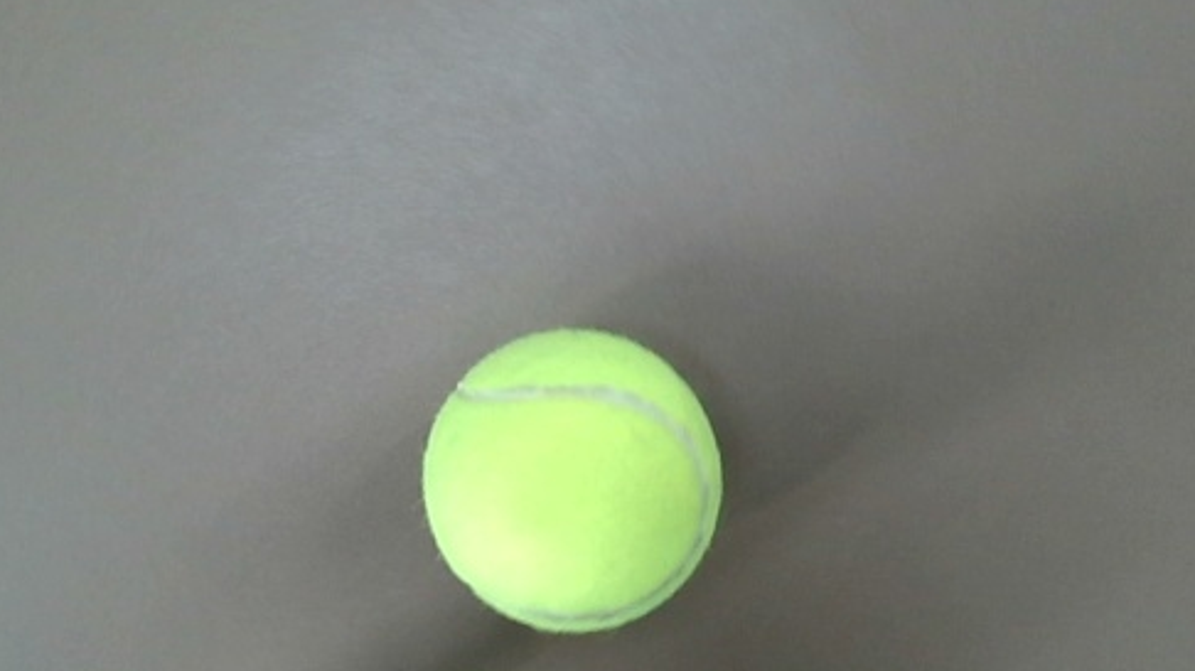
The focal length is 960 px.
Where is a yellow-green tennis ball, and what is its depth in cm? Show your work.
Location: (571, 468)
Edges: (572, 330), (572, 630)
Span in the image = 630 − 330 = 300 px
Real span ≈ 6.3 cm
Distance = focal length × real span / span in the image = 960 × 6.3 / 300 = 20.2 cm
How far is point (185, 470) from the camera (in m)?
0.24
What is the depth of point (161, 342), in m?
0.24
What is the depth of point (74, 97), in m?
0.23
